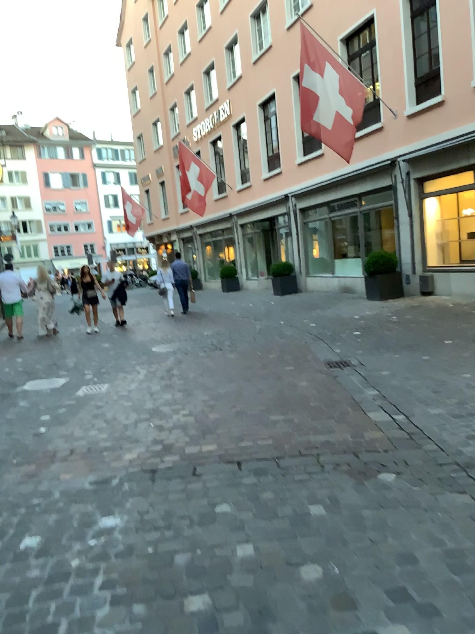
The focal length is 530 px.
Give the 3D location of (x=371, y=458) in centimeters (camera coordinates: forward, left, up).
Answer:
(323, -83, -91)

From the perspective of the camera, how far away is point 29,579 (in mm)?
2238

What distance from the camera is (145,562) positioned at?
2.27 metres

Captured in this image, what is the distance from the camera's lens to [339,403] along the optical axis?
4406 millimetres

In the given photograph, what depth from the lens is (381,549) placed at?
222 centimetres

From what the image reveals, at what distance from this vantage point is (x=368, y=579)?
6.64 ft

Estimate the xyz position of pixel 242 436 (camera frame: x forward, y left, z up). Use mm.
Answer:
(3826, -44, -913)

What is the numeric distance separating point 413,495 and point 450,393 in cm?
188

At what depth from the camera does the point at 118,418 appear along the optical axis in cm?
462

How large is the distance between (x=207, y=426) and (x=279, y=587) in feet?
7.12

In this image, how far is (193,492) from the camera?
2939mm

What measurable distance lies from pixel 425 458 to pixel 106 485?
1930 mm

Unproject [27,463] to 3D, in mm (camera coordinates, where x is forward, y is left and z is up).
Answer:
(3729, 1481, -1083)

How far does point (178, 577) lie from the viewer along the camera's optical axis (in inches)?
84.3

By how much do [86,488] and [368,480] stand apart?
1.65 m

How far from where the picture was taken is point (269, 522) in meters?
2.52
